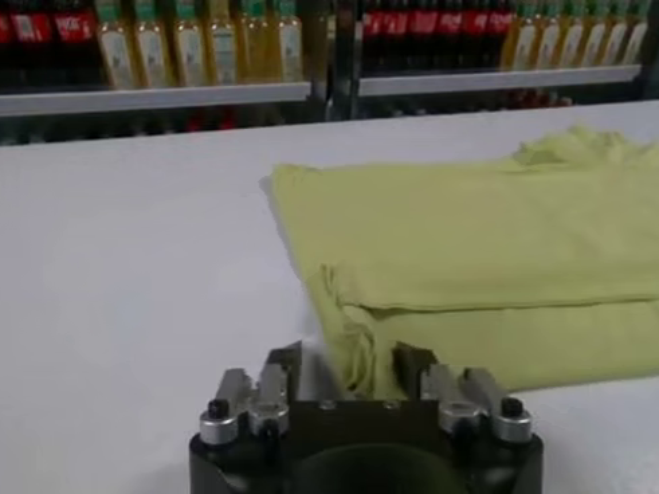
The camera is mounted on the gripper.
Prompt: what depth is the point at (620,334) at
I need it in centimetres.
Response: around 25.7 centimetres

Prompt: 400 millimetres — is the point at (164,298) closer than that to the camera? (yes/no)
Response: yes

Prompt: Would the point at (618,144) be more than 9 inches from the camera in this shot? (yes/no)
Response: yes

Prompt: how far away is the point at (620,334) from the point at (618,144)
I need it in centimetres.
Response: around 35.9 centimetres

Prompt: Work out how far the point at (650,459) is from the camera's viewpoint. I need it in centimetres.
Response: around 19.3 centimetres

